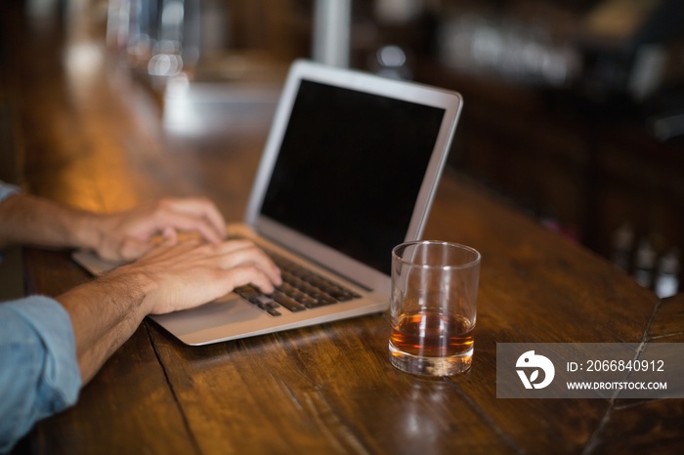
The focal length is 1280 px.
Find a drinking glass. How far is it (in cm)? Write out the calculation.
Location: (433, 307)
Edge pixels: (430, 375), (437, 241)
Apparent span = sqrt((437 - 430)^2 + (375 - 241)^2) = 134 px
Real span ≈ 10.5 cm
Depth = focal length * real span / apparent span = 1280 * 10.5 / 134 = 100.3 cm
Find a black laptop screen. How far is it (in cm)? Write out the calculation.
Location: (351, 170)
Edge pixels: (325, 244), (378, 96)
Apparent span = sqrt((378 - 325)^2 + (244 - 96)^2) = 157 px
Real span ≈ 14.7 cm
Depth = focal length * real span / apparent span = 1280 * 14.7 / 157 = 119.8 cm
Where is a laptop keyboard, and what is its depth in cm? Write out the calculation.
Location: (296, 290)
Edge pixels: (235, 290), (358, 294)
Apparent span = sqrt((358 - 235)^2 + (294 - 290)^2) = 123 px
Real span ≈ 10.7 cm
Depth = focal length * real span / apparent span = 1280 * 10.7 / 123 = 111.3 cm
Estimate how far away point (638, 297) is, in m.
1.149
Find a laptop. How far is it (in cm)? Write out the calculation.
Location: (329, 197)
Edge pixels: (203, 344), (417, 86)
Apparent span = sqrt((417 - 203)^2 + (344 - 86)^2) = 335 px
Real span ≈ 30.8 cm
Depth = focal length * real span / apparent span = 1280 * 30.8 / 335 = 117.7 cm
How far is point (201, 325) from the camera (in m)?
1.052
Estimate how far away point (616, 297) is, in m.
1.148
